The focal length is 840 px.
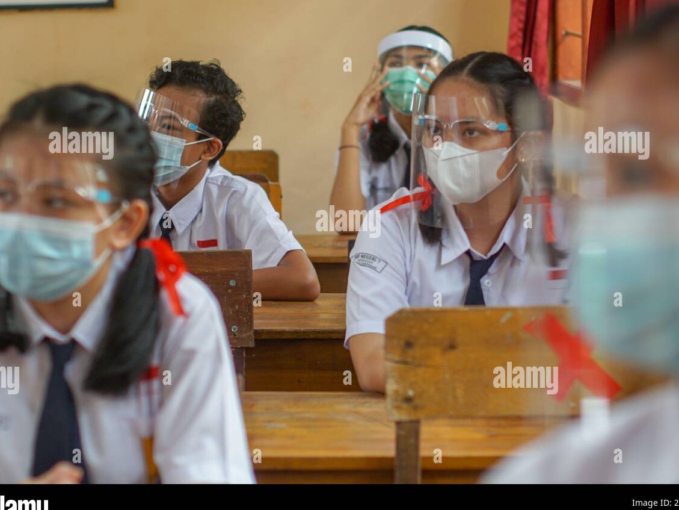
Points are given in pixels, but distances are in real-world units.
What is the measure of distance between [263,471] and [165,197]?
4.27 ft

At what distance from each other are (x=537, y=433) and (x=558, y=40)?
3.08 meters

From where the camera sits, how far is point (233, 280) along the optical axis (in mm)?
1725

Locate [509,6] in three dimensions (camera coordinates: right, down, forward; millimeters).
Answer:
(919, -1343, 4533)

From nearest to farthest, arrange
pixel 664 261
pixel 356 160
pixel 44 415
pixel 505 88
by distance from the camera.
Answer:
1. pixel 664 261
2. pixel 44 415
3. pixel 505 88
4. pixel 356 160

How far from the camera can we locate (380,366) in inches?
65.4

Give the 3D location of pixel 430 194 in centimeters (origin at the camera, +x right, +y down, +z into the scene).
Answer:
(20, -13, 185)

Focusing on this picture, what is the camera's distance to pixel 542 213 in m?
1.49

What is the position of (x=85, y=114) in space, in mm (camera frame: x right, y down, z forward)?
(-317, -176, 1050)

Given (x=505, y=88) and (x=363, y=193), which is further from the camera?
(x=363, y=193)

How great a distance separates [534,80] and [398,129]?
1.75 meters

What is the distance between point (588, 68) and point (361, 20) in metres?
2.55

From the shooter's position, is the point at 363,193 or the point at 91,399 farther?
the point at 363,193

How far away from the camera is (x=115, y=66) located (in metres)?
4.73

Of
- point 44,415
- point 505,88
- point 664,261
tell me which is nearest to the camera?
point 664,261

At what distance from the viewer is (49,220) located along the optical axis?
998 millimetres

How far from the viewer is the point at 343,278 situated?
2979 millimetres

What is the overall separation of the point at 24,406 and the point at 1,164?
1.01 feet

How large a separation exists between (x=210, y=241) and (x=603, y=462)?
1.97m

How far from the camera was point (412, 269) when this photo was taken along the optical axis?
190 centimetres

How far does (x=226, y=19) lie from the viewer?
465cm

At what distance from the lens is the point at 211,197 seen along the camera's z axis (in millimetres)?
2501

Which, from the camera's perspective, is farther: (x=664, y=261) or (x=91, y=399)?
(x=91, y=399)
